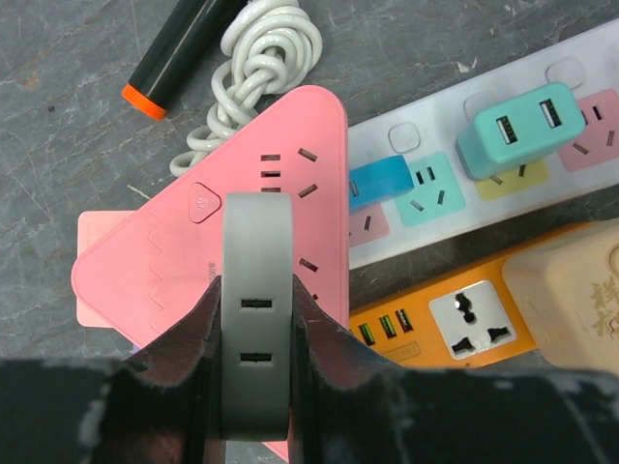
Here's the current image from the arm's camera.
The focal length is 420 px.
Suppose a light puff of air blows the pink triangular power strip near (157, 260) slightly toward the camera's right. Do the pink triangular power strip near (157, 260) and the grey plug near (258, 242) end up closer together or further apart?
closer together

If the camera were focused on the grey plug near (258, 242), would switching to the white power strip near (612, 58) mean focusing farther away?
yes

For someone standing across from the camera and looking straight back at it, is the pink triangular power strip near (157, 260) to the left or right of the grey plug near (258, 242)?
right

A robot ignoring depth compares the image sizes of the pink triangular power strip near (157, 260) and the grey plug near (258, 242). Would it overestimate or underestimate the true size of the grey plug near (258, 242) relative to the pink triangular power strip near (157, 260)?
overestimate

